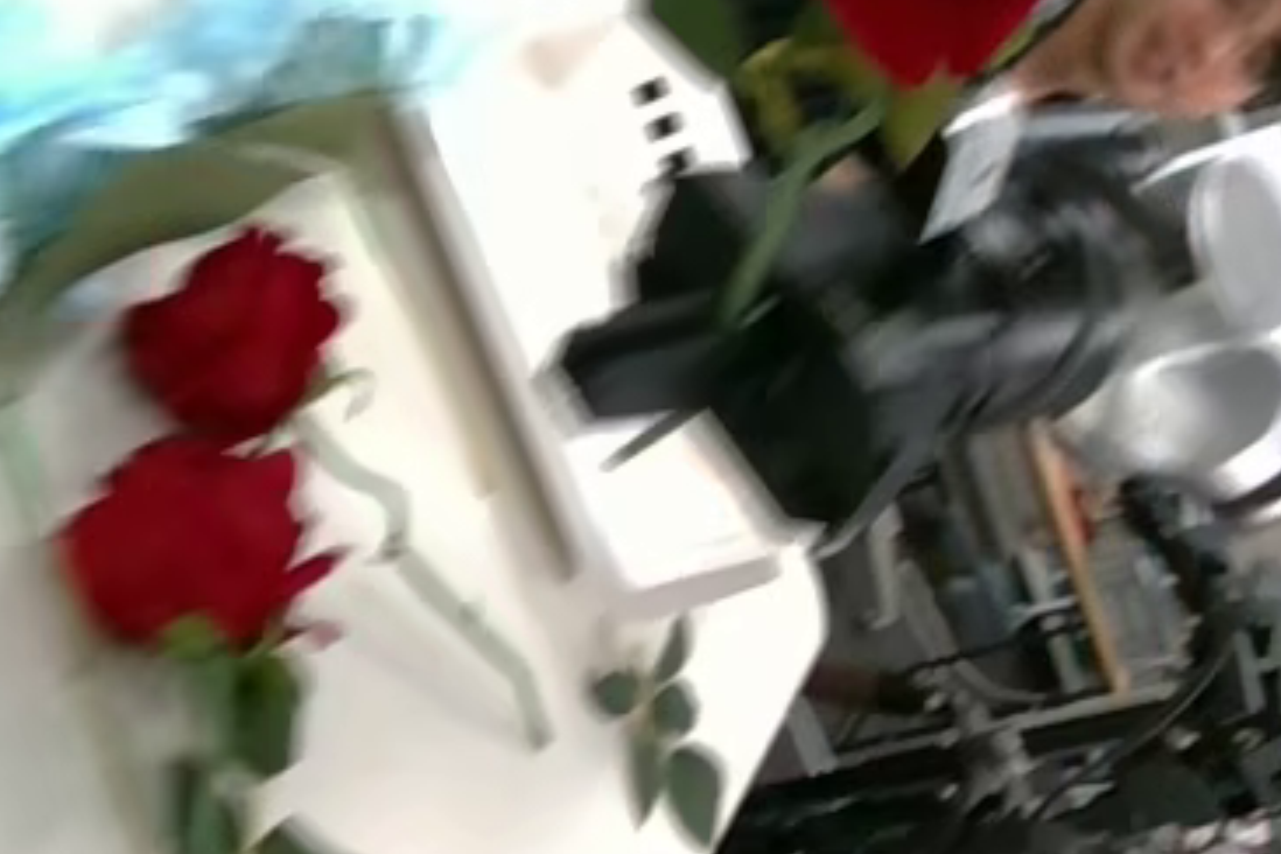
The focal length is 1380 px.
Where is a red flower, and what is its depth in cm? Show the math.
Pixel: (243, 337)
Endpoints: (159, 400), (322, 279)
Size in pixels = √((322 - 159)² + (400 - 279)²) = 203 px
Real size ≈ 7.3 cm
Distance = focal length · real size / size in pixels = 1380 · 7.3 / 203 = 49.6 cm
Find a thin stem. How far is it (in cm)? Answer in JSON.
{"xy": [393, 498], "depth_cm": 62.0}
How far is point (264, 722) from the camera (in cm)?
45.0
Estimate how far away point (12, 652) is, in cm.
41.7
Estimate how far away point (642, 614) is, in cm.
73.2
